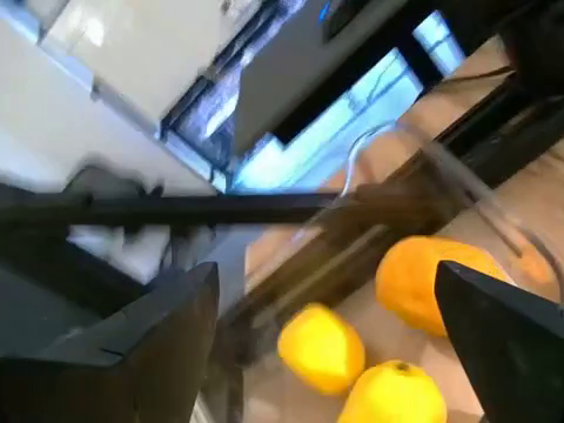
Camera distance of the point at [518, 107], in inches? The point at [518, 107] sits about 10.7 inches away.
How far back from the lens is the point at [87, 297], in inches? Close to 11.6 inches.
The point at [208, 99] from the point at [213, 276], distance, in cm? About 291.9 centimetres, straight-line.
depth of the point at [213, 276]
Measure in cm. It's about 9.9 centimetres away.
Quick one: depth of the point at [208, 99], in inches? The depth is 112.0 inches.
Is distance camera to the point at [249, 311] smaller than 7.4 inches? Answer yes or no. No
